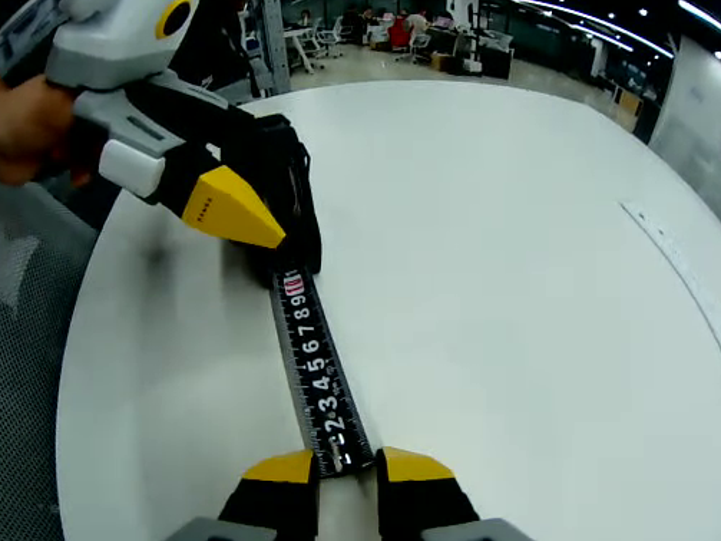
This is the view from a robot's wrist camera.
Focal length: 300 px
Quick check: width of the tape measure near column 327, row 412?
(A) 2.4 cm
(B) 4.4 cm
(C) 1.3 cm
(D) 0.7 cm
(A)
